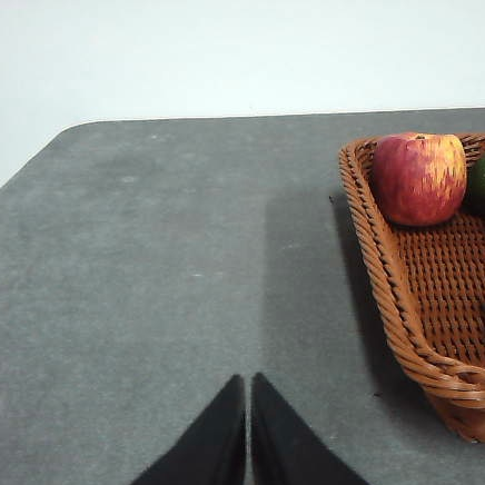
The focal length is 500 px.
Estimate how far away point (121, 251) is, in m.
0.410
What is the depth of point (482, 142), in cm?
41.4
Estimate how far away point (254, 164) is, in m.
0.562
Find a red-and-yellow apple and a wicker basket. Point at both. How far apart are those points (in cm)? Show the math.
Red-and-yellow apple: at (419, 175), depth ≈ 36.1 cm
Wicker basket: at (434, 275), depth ≈ 34.5 cm
Difference across the image ≈ 7.1 cm
Depth difference = 36.1 - 34.5 = 1.6 cm
Distance = √(difference across the image² + depth difference²) = √(7.1² + 1.6²) = 7.3 cm
